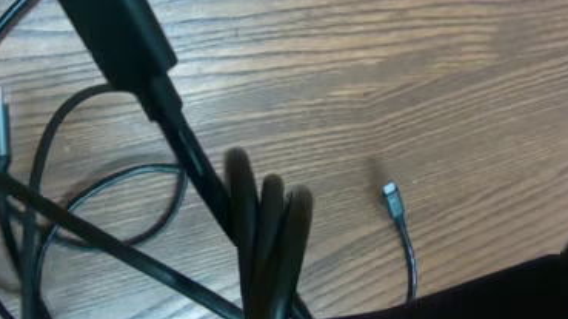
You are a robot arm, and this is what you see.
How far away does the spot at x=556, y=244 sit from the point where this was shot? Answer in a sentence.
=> The depth at the spot at x=556, y=244 is 417 mm.
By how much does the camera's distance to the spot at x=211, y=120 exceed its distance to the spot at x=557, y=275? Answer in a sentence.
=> Compared with the spot at x=557, y=275, the spot at x=211, y=120 is farther from the lens by 189 mm.
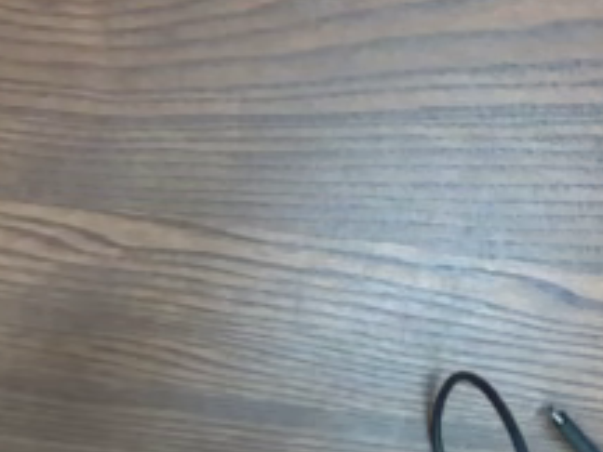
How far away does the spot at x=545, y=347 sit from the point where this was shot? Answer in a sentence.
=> The depth at the spot at x=545, y=347 is 391 mm.
